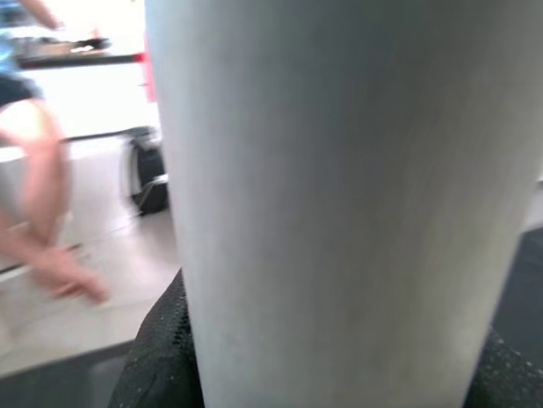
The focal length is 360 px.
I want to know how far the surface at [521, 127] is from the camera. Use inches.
1.7 inches

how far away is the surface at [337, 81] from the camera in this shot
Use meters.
0.040 meters

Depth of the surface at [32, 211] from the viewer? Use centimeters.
87.7 centimeters

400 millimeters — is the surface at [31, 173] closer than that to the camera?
No

